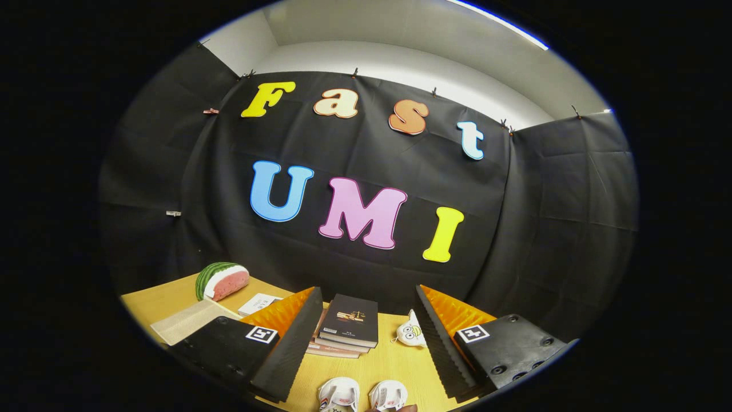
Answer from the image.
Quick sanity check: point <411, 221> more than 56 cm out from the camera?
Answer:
Yes
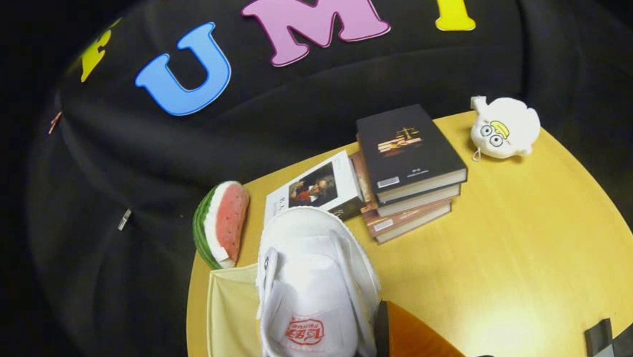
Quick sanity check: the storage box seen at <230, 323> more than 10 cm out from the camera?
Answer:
Yes
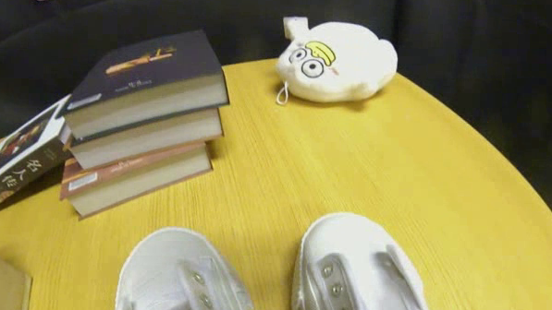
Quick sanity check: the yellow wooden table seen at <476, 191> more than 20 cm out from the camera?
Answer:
Yes
